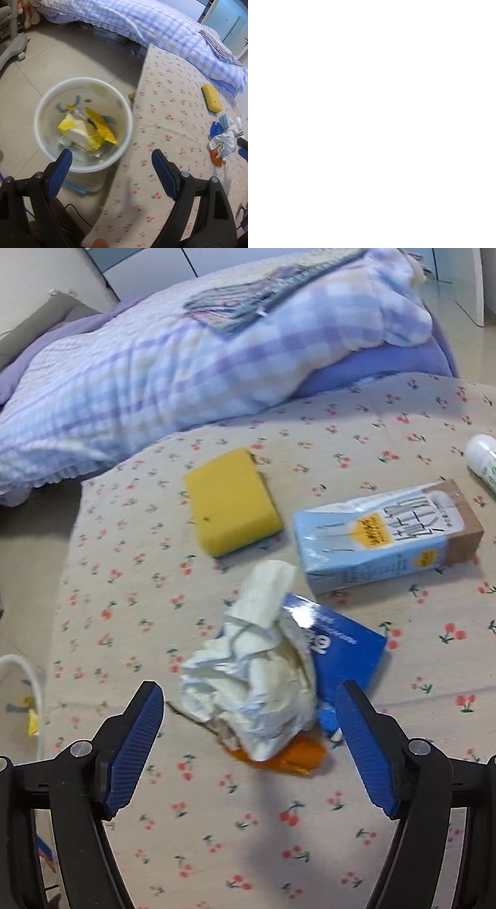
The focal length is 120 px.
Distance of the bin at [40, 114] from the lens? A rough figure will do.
about 18 cm
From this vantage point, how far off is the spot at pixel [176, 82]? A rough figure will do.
about 28 cm
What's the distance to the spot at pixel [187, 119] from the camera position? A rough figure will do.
about 24 cm
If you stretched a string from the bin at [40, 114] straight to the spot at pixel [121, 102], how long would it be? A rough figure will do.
about 16 cm
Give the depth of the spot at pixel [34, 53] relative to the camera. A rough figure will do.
about 56 cm
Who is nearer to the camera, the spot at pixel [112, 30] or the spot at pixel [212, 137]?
the spot at pixel [212, 137]
